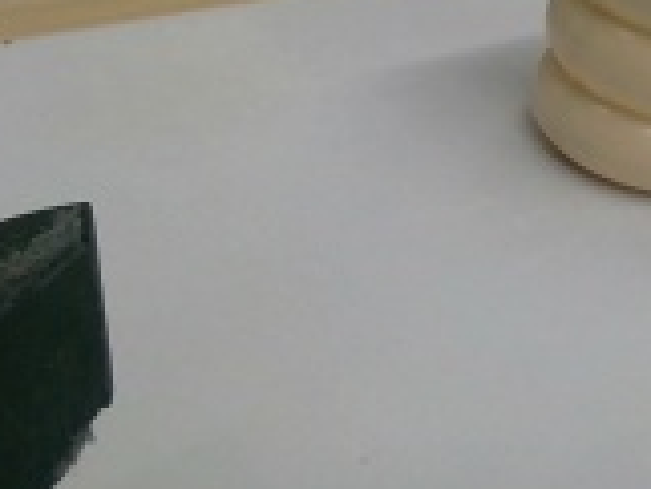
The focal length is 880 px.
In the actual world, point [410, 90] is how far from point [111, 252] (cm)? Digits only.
15.8
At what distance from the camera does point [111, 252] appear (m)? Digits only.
0.286
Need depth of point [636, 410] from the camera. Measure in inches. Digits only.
9.7
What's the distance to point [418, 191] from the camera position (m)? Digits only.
0.324
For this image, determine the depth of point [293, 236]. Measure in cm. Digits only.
29.9
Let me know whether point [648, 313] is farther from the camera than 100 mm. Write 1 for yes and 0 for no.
1
